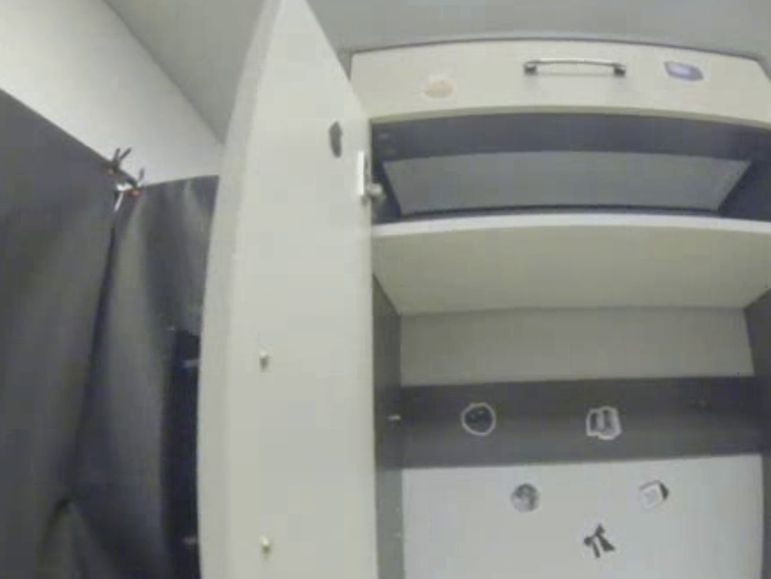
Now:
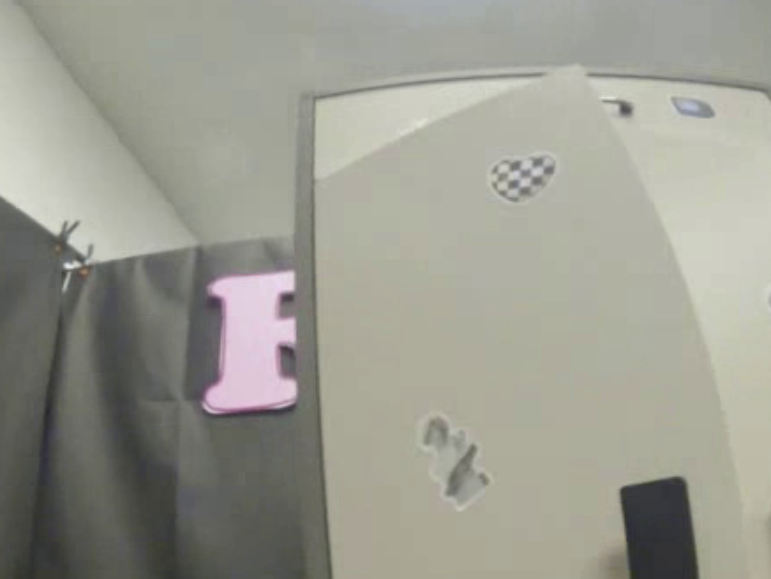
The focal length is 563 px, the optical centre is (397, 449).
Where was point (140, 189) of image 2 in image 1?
[186, 121]
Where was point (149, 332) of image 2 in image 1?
[194, 245]
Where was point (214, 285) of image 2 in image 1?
hidden
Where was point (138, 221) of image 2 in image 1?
[185, 148]
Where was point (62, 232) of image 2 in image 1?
[115, 158]
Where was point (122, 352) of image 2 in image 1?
[171, 264]
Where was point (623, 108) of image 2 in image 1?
[615, 70]
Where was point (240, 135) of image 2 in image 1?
hidden
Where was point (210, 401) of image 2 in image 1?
hidden
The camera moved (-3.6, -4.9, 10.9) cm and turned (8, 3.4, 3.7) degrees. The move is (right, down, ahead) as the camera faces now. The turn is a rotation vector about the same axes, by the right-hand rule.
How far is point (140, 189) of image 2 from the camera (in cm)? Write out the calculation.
Match in image 1: (186, 121)
Lens distortion: too large to triangulate
Depth by eye ~ 224.7 cm
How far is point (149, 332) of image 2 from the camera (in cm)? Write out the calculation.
Match in image 1: (194, 245)
Lens distortion: too large to triangulate
Depth by eye ~ 110.0 cm
